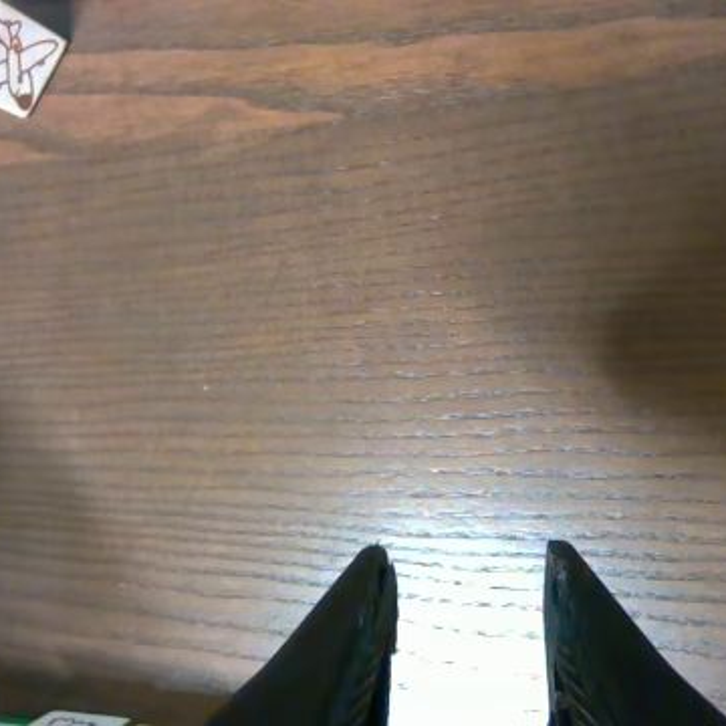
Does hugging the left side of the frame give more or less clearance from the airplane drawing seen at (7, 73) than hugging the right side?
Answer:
less
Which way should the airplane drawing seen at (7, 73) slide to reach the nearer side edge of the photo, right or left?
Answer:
left
